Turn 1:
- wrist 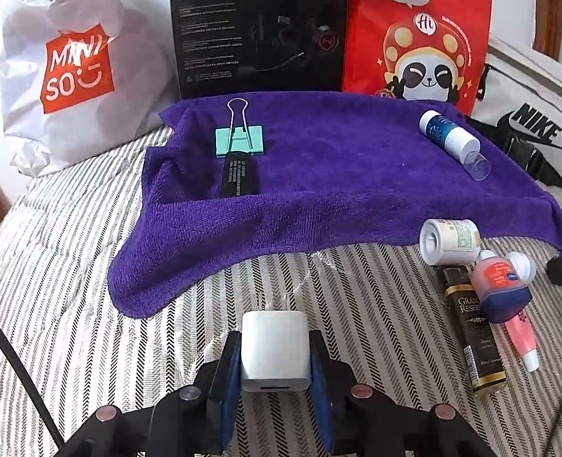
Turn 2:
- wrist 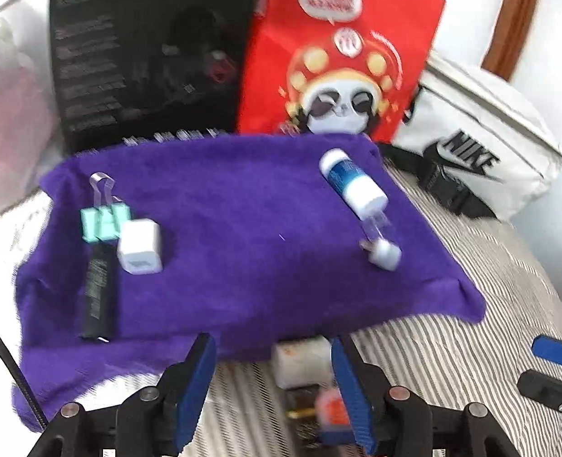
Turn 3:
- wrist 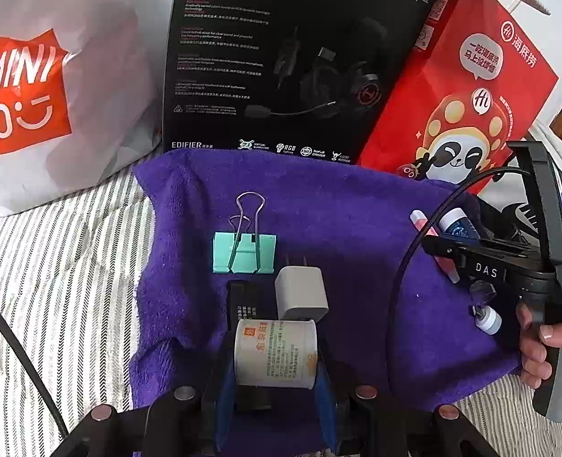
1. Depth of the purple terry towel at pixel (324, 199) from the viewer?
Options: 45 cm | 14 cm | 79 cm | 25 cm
25 cm
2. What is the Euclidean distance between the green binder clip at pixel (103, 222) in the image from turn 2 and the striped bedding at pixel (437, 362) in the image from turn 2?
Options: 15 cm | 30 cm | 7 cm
30 cm
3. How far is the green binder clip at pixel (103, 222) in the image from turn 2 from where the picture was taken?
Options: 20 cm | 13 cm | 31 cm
20 cm
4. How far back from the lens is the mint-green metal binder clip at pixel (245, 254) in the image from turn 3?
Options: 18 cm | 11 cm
18 cm
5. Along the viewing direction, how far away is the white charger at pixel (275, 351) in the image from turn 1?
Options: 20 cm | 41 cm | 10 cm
10 cm
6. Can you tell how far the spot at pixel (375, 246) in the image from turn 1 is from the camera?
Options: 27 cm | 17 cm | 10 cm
17 cm
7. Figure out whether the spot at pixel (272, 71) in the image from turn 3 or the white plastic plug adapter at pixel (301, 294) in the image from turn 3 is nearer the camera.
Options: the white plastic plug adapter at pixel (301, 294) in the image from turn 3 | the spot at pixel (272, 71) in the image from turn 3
the white plastic plug adapter at pixel (301, 294) in the image from turn 3
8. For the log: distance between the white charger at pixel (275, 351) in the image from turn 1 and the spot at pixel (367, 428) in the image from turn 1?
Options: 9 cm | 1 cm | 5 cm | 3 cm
5 cm
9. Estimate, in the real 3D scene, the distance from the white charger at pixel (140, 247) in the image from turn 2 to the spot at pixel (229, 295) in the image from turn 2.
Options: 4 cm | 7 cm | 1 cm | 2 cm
7 cm
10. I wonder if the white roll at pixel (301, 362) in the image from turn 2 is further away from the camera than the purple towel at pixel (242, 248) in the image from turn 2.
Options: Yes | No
No
